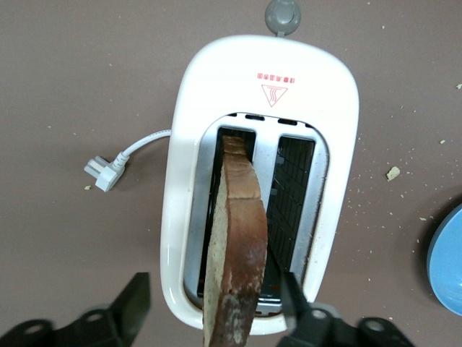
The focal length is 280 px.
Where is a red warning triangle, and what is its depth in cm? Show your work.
Position in the image: (273, 92)
Opposite edges: (272, 106), (274, 86)
Apparent span = √((274 - 272)² + (106 - 86)²) = 20 px
Actual span ≈ 1.2 cm
Depth = focal length × actual span / apparent span = 280 × 1.2 / 20 = 16.8 cm
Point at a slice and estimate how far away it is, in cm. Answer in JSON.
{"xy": [236, 256], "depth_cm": 12.2}
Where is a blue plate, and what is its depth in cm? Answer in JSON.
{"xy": [445, 252], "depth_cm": 39.1}
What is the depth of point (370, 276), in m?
0.400
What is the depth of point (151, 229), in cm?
36.0
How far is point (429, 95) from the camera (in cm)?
34.7
